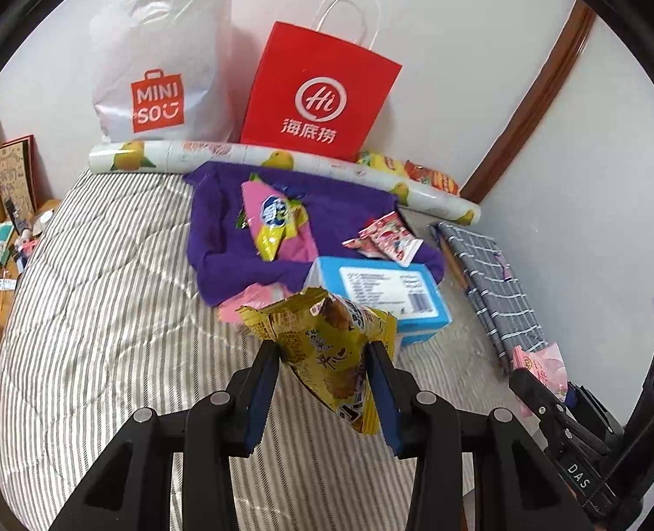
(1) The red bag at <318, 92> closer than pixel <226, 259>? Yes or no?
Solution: No.
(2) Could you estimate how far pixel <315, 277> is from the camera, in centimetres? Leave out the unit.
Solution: 27.0
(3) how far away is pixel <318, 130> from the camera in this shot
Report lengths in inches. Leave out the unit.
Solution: 16.9
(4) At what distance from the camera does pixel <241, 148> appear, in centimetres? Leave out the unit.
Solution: 37.2
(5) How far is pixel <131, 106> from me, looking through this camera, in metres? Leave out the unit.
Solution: 0.270
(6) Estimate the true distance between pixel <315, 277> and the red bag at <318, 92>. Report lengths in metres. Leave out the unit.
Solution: 0.315
